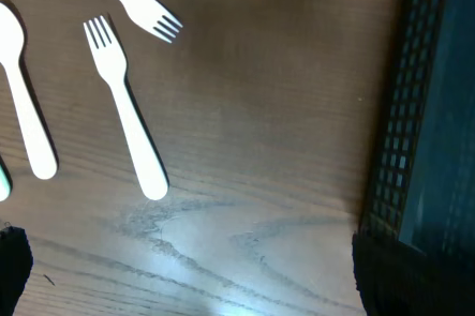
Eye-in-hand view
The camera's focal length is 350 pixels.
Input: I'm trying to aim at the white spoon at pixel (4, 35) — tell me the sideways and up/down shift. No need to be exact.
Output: That's 0.16m to the left and 0.01m up.
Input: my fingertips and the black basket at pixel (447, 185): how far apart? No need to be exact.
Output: My estimate: 0.28m.
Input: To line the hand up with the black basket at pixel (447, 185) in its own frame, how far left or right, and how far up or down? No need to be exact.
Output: Go 0.21m to the right and 0.09m down.
